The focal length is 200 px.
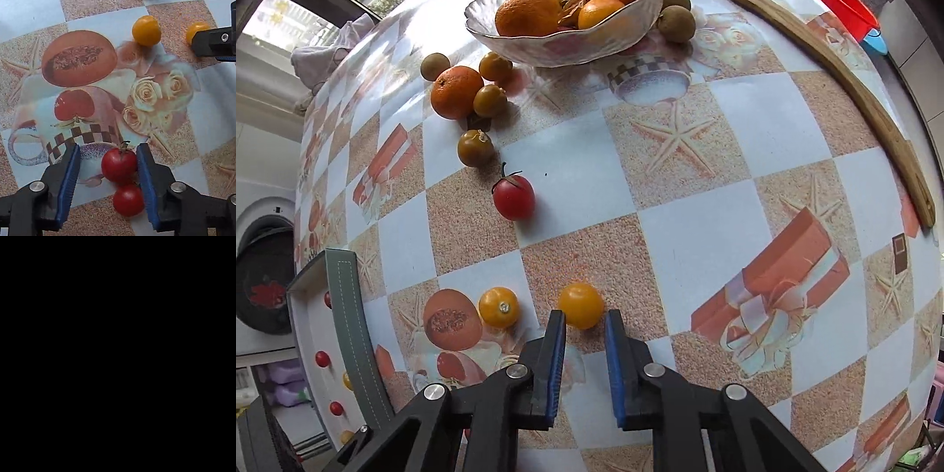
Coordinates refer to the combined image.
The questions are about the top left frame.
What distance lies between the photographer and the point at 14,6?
12.6 cm

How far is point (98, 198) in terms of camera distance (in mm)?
129

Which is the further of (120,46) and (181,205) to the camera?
(120,46)

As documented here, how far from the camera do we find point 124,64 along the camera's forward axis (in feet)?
0.452

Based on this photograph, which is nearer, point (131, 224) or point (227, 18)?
point (131, 224)

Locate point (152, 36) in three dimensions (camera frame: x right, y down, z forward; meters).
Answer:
(0.024, -0.054, 0.125)

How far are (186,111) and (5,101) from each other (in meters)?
0.129

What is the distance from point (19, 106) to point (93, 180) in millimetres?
70

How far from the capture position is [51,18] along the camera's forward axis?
0.428 feet

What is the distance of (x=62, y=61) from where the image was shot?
130 millimetres

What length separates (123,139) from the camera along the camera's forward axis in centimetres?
13.4

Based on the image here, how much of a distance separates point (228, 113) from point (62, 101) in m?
0.132

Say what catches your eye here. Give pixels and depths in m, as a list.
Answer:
- red tomato [118, 164]: 0.119 m

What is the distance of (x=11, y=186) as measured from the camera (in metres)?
0.119

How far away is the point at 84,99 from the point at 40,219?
0.273 feet

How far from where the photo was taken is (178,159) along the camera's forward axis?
140 mm

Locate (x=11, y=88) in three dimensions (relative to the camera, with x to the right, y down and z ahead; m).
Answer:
(-0.073, -0.019, 0.123)

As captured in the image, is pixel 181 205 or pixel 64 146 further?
pixel 64 146
